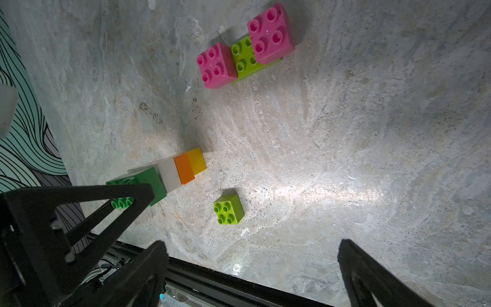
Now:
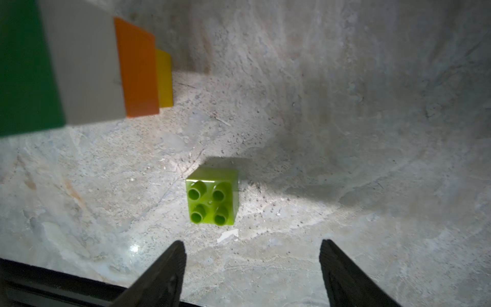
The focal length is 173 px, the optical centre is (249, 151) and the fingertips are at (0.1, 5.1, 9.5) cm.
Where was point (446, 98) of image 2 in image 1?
[323, 135]
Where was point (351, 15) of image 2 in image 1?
[260, 111]
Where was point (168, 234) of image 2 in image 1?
[218, 234]
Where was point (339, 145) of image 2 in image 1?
[279, 172]
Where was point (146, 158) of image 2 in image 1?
[200, 195]
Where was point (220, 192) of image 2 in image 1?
[225, 207]
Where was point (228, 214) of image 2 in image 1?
[233, 218]
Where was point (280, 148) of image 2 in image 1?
[252, 179]
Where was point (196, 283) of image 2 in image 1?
[238, 264]
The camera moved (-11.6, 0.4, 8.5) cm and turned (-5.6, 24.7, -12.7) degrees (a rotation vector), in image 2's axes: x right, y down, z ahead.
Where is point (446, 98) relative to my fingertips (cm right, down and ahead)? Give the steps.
In image 1: (323, 135)
Lens distortion: small
Corrected for the turn = (323, 135) rotated by (5.6, -24.7, 12.7) degrees = (249, 127)
Parallax in x = 249 - 446 = -197 px
Pixels from centre = 249 - 249 = 0 px
Depth = (focal length * move right - pixels from centre * move ahead) / parallax = (173 * (-11.6) - 0 * 8.5) / (-197) = (-2006.8 - 0) / (-197) = -2006.8 / (-197) = 10.2 cm
Right of the camera ~ 11.7 cm
Down from the camera ~ -2.9 cm
From the fingertips = (right, down, depth) - fingertips = (11.7, -2.9, 10.2) - (0.1, 5.1, 9.5) = (11.6, -8.0, 0.7) cm
Would the fingertips close on that exact spot? no
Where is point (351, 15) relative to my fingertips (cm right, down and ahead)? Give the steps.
In image 1: (260, 111)
Lens distortion: small
Corrected for the turn = (260, 111) rotated by (5.6, -24.7, 12.7) degrees = (194, 85)
Parallax in x = 194 - 351 = -157 px
Pixels from centre = 194 - 249 = -55 px
Depth = (focal length * move right - pixels from centre * move ahead) / parallax = (173 * (-11.6) - (-55) * 8.5) / (-157) = (-2006.8 - (-467.5)) / (-157) = -1539.3 / (-157) = 9.8 cm
Right of the camera ~ 5.8 cm
Down from the camera ~ -7.2 cm
From the fingertips = (right, down, depth) - fingertips = (5.8, -7.2, 9.8) - (0.1, 5.1, 9.5) = (5.7, -12.3, 0.3) cm
Would the fingertips close on that exact spot? no
